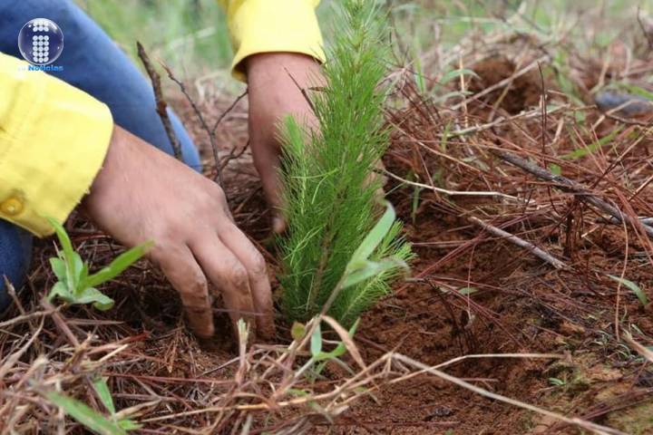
Can the hand, opened 10cm, get around the green sprout at (80, 275)? Return a boolean. True
